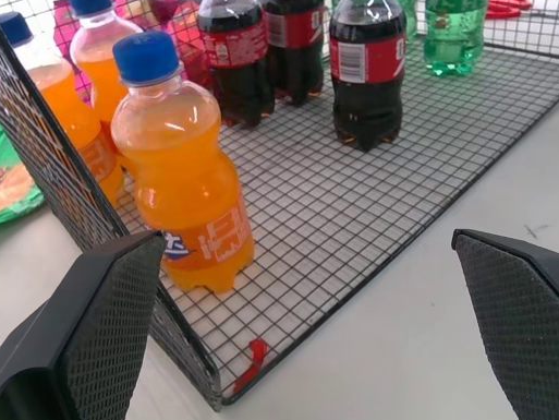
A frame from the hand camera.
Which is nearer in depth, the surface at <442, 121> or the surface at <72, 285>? Out of the surface at <442, 121> and the surface at <72, 285>, closest to the camera is the surface at <72, 285>.
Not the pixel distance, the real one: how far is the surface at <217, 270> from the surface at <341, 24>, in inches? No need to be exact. The surface at <341, 24> lies at a distance from the surface at <217, 270> of about 8 inches.
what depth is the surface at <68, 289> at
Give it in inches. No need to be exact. The depth of the surface at <68, 289> is 3 inches.
